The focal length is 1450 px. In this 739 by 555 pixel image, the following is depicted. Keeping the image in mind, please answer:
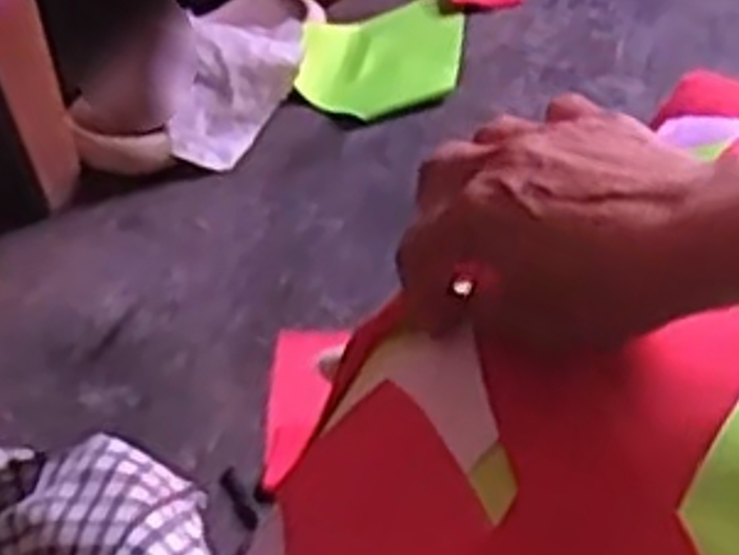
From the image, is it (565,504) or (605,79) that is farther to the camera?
(605,79)

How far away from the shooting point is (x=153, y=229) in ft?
3.414

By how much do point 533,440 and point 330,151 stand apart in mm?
634

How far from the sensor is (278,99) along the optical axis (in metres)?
1.093

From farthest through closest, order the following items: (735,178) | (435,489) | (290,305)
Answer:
1. (290,305)
2. (435,489)
3. (735,178)

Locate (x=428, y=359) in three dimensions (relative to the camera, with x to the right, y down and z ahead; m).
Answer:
(0.021, 0.029, 0.521)

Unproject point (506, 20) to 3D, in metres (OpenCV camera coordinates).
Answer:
(0.109, -0.203, 1.149)

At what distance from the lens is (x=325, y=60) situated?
3.726ft

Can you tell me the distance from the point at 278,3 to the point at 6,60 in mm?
253

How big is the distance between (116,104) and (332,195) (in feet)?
0.525

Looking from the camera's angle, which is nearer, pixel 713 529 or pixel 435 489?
pixel 713 529

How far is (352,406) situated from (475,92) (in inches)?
24.16

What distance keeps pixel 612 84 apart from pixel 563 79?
0.038m

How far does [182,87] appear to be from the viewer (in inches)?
41.63

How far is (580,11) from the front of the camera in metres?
1.146

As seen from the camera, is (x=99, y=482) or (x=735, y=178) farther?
(x=99, y=482)

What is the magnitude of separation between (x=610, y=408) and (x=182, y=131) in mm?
656

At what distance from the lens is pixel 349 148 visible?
1073 mm

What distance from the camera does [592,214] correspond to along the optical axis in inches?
17.31

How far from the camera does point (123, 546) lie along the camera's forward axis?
2.570 feet

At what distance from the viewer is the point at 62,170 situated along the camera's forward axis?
1048 millimetres

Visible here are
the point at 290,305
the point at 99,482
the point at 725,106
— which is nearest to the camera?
the point at 725,106

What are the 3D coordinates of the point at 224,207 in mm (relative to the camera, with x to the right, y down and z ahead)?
(-100, -49, 1041)
